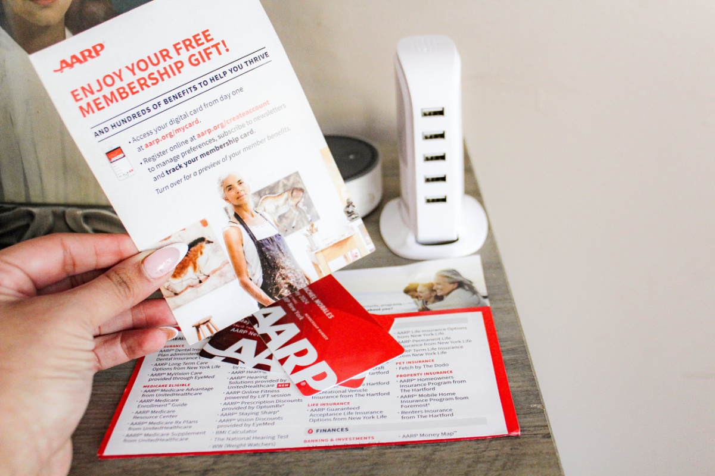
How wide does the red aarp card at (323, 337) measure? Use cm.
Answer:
about 9.4 cm
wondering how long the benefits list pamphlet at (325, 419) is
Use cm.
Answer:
about 21.6 cm
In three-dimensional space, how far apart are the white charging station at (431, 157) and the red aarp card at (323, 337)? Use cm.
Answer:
about 13.5 cm
